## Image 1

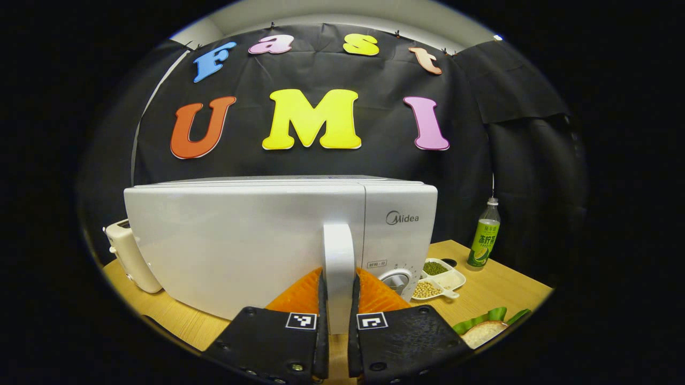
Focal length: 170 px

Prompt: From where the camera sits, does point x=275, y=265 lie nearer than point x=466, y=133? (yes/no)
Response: Yes

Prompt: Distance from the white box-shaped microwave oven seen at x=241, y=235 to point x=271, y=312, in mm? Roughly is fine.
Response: Approx. 78 millimetres

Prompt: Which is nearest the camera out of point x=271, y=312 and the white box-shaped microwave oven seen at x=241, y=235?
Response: Point x=271, y=312

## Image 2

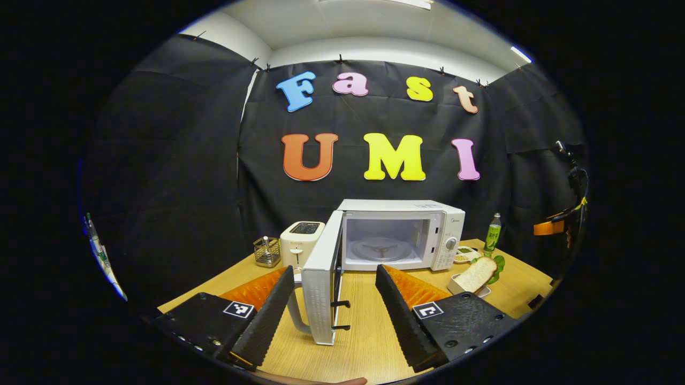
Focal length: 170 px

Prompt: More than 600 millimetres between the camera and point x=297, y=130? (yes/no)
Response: Yes

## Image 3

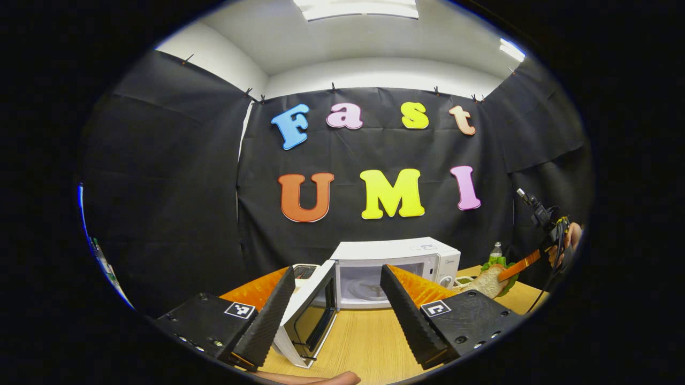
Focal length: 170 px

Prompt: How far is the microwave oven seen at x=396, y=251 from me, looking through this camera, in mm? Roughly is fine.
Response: Approx. 492 millimetres

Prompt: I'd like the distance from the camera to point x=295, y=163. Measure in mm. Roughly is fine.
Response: Approx. 915 millimetres

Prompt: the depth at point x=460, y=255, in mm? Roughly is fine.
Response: Approx. 381 millimetres

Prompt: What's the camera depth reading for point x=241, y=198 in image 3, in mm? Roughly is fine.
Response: Approx. 857 millimetres

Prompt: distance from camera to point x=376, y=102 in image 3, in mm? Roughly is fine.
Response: Approx. 927 millimetres

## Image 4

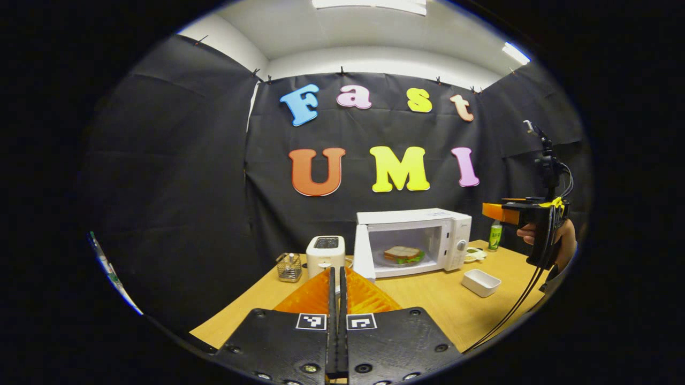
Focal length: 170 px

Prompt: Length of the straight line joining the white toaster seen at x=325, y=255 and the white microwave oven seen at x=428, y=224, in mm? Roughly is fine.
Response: Approx. 332 millimetres

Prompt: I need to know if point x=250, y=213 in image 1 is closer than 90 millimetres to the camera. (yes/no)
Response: No

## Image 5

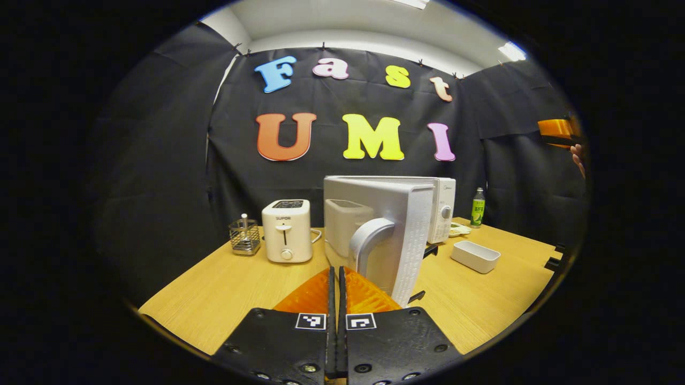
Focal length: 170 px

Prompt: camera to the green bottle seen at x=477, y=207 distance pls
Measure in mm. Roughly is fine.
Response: Approx. 561 millimetres

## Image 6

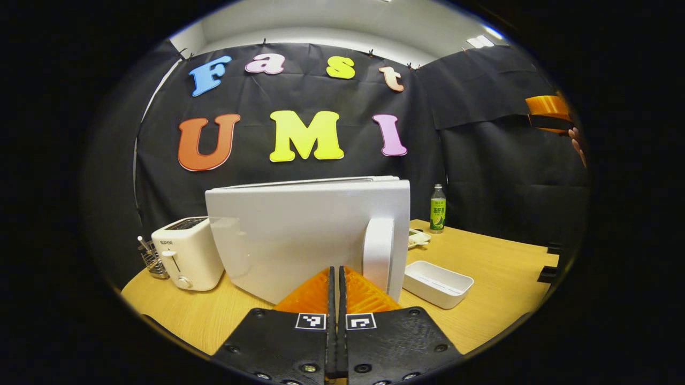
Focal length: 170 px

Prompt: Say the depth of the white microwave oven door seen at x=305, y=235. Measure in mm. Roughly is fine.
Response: Approx. 158 millimetres

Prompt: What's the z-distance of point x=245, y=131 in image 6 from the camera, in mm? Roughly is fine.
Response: Approx. 606 millimetres

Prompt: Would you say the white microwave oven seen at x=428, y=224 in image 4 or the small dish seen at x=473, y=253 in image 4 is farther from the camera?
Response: The small dish

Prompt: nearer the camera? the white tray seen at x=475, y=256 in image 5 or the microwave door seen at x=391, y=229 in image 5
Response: The microwave door

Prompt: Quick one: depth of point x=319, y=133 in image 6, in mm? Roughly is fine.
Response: Approx. 727 millimetres

